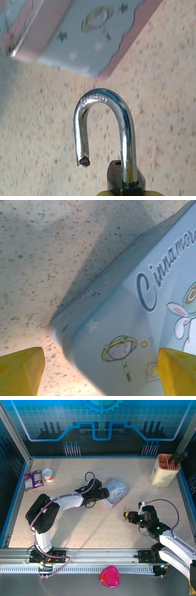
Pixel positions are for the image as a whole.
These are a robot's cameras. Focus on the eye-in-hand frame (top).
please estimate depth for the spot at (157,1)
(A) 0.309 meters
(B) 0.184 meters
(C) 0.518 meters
(B) 0.184 meters

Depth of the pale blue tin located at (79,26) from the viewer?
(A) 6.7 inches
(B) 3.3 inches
(A) 6.7 inches

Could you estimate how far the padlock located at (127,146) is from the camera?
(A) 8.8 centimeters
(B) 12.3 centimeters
(A) 8.8 centimeters

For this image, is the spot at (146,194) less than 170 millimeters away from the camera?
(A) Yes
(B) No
(A) Yes

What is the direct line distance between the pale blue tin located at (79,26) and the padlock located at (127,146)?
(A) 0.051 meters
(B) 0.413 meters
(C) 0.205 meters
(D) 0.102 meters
(D) 0.102 meters

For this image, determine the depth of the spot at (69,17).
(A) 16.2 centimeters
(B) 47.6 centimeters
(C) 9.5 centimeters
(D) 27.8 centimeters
(A) 16.2 centimeters

